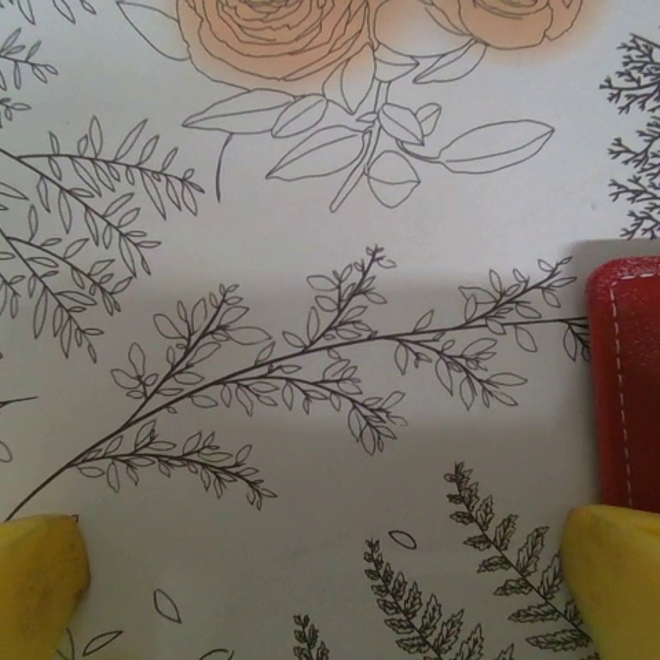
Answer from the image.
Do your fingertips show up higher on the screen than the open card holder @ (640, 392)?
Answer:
No.
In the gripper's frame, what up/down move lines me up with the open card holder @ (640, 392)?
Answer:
Go 0.9 inches up.
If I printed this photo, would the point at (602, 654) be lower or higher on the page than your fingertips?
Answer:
The point at (602, 654) is lower in the photo.
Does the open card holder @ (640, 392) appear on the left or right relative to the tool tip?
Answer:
Confirmed: right.
